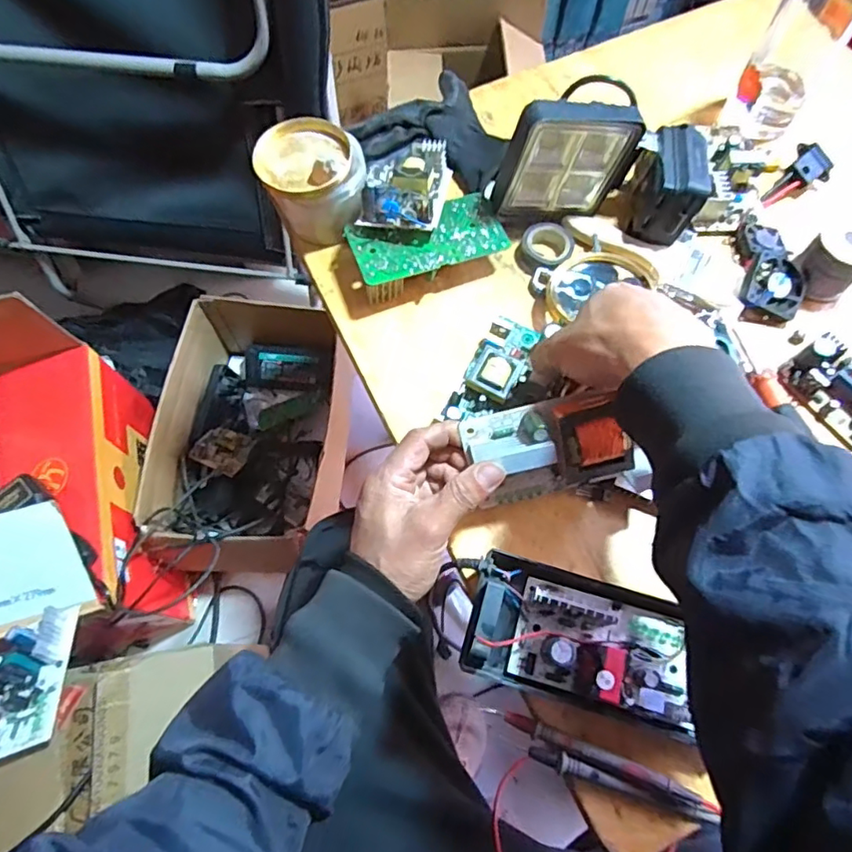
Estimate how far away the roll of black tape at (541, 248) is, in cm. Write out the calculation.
Opposite edges: (517, 248), (574, 248)
Physical size ≈ 5.3 cm
Size in pixels = 574 − 517 = 57 px
Focal length ≈ 570 px
Depth = focal length × physical size ÷ size in pixels = 570 × 5.3 ÷ 57 = 53.0 cm
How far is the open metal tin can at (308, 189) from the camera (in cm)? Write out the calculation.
Opposite edges: (310, 116), (311, 244)
Physical size ≈ 11.8 cm
Size in pixels = √((311 − 310)² + (244 − 116)²) = 128 px
Depth = focal length × physical size ÷ size in pixels = 570 × 11.8 ÷ 128 = 52.5 cm
